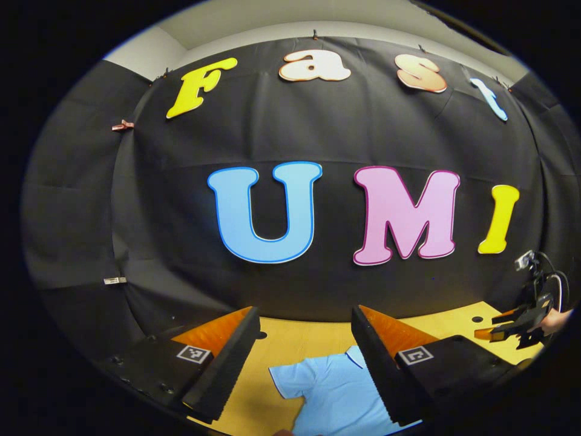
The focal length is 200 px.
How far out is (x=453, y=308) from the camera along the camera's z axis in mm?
505

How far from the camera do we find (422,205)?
458mm

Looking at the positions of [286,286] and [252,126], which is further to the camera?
[286,286]

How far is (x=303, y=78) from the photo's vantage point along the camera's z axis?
1.548 ft

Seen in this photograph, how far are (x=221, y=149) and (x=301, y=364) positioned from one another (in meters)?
0.77

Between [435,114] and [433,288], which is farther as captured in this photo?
[433,288]

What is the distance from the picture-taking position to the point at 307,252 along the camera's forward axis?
55.0 cm

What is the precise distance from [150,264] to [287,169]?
65.1 cm

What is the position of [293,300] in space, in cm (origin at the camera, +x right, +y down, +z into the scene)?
(0.3, 31.8, 61.5)

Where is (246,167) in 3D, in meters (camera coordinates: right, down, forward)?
(-0.127, -0.162, 0.533)

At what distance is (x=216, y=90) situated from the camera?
0.52 m

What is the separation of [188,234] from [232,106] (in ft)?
1.65

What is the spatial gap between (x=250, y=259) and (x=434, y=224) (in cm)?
56.9

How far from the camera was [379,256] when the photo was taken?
0.52 meters

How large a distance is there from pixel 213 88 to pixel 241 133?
0.936 ft

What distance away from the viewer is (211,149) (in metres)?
0.55

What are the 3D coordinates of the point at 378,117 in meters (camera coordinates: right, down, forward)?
(0.239, -0.327, 0.446)

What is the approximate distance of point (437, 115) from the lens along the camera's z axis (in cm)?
39.5

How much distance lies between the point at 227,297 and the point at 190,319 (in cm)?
23.1

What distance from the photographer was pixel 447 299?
1.642 ft
